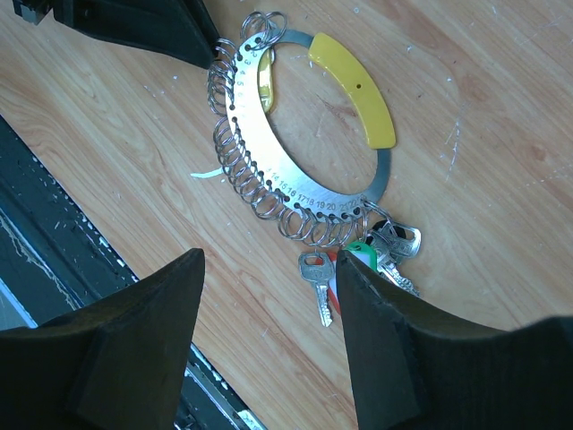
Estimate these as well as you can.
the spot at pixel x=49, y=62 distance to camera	28 centimeters.
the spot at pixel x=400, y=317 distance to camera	8 centimeters.
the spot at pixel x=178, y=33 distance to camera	21 centimeters.
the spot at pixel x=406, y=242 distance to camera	21 centimeters.
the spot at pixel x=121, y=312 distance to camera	8 centimeters.
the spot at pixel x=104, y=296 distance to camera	30 centimeters.
